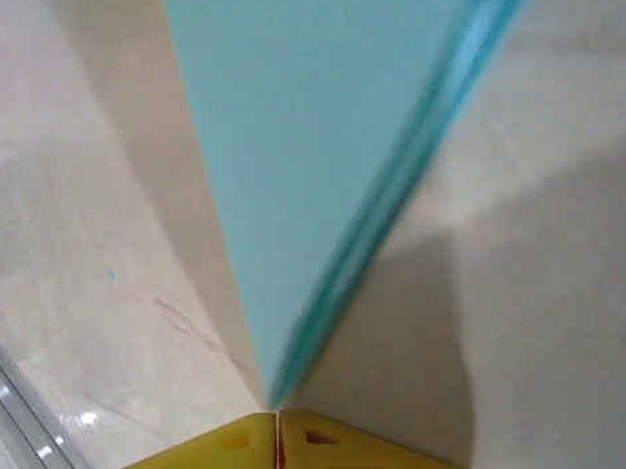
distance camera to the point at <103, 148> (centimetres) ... 11
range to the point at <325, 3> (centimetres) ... 6
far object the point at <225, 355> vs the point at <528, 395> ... point at <225, 355>
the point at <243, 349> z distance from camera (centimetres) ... 9
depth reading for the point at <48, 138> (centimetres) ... 12
